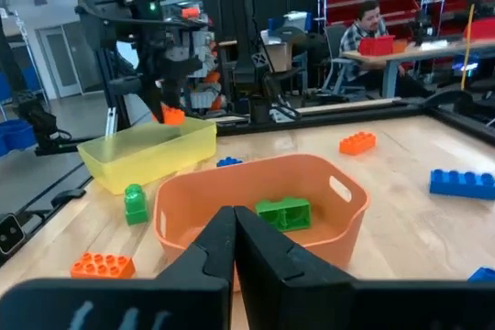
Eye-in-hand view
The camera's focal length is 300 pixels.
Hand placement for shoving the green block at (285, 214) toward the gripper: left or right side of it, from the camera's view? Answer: right
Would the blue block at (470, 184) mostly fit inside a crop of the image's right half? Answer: yes
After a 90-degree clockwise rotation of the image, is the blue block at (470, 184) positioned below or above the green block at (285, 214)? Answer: below
